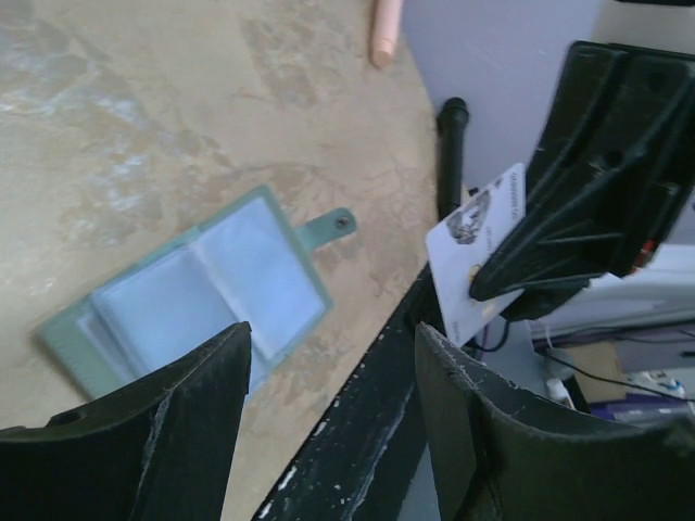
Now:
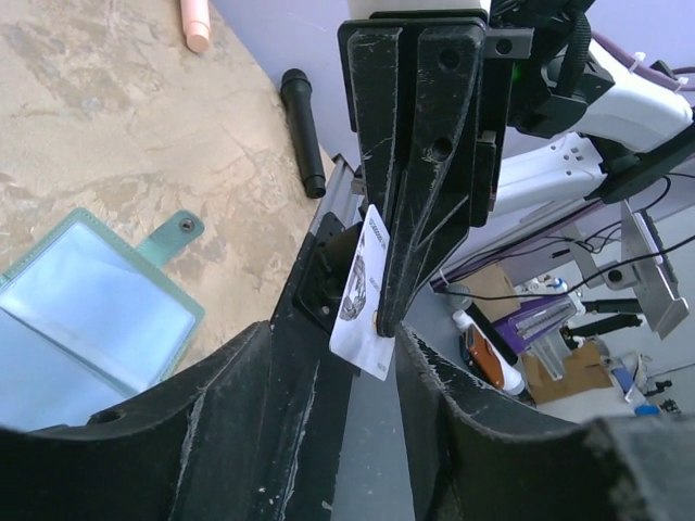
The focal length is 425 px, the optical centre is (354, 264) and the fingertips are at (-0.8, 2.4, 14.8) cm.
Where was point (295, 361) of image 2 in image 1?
[393, 377]
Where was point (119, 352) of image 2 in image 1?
[261, 318]
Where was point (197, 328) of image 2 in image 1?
[323, 317]
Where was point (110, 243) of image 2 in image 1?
[278, 221]
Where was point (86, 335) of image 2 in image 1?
[241, 295]
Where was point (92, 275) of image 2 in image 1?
[258, 244]
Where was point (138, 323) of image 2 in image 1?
[280, 298]
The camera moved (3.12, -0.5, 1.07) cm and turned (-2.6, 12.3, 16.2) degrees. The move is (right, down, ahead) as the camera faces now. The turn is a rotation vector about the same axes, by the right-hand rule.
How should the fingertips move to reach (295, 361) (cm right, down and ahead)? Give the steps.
Same point in image 1: (393, 377)
Lens distortion: small
Corrected for the turn = (393, 377) rotated by (2.6, -12.3, -16.2) degrees = (330, 354)
Disparity in x = 330 - 295 = 35 px
Pixels from centre = 330 - 354 = -24 px
Depth = (focal length * move right - pixels from centre * move ahead) / disparity = (425 * 3.12 - (-24) * 1.07) / 35 = (1326 - (-25.68)) / 35 = 1351.68 / 35 = 38.6 cm
Right of the camera = (x - centre x) * depth / focal length = (295 - 354) * 38.6 / 425 = -5.4 cm
Down from the camera = (y - centre y) * depth / focal length = (361 - 264) * 38.6 / 425 = 8.8 cm
From the fingertips = (right, down, depth) - fingertips = (-5.4, 8.8, 38.6) - (-0.8, 2.4, 14.8) = (-4.6, 6.4, 23.8) cm
Is that point where the fingertips would close? no
